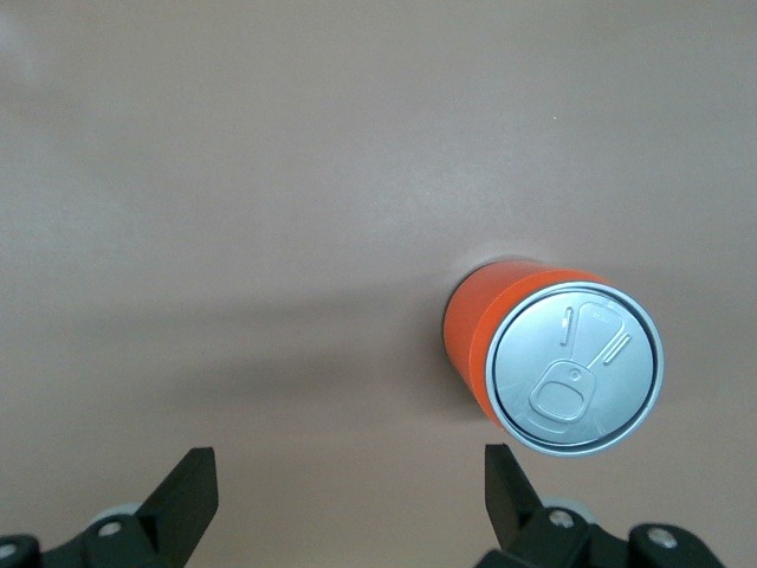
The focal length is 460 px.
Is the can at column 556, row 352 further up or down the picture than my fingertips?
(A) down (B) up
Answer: (B)
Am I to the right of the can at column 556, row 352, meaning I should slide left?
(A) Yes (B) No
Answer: (B)
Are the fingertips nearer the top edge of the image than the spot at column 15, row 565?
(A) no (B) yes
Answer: (B)
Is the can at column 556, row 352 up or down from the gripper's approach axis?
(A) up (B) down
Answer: (B)
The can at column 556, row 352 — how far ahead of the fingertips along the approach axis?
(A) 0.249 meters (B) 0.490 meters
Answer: (A)
